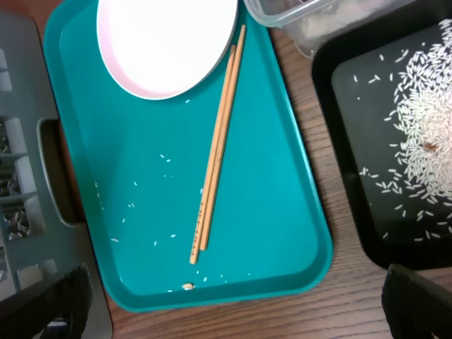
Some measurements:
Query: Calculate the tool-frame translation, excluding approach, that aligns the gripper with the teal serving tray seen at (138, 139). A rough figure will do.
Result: left: 5 in / down: 2 in
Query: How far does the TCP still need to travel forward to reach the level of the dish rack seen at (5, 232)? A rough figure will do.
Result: 8 in
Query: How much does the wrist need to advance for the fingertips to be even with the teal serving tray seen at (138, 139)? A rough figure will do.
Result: 11 in
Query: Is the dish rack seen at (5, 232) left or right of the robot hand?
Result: left
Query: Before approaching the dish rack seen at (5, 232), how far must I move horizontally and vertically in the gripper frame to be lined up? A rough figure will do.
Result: left: 10 in / down: 5 in
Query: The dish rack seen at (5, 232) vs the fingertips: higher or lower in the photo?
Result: higher
